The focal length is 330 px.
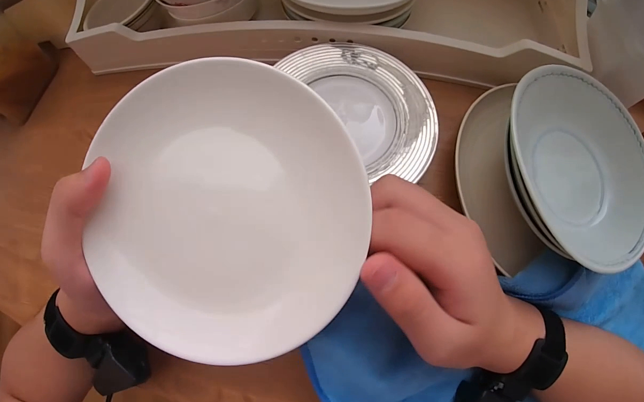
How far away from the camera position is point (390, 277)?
0.146m

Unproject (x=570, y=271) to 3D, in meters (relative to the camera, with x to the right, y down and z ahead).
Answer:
(0.201, 0.055, 0.204)

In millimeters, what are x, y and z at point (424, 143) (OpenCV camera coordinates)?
(80, -45, 245)

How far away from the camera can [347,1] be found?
0.237 m

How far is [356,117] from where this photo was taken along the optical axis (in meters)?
0.253

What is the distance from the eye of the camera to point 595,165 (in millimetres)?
219

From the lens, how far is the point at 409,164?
24.0cm

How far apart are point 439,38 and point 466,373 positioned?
0.914ft

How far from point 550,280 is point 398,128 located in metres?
0.174

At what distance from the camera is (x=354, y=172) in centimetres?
14.6

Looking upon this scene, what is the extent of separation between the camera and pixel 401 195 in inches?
6.71

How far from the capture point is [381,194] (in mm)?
169

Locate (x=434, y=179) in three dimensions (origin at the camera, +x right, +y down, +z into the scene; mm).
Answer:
(99, -19, 277)

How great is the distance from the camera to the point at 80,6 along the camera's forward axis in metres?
0.256
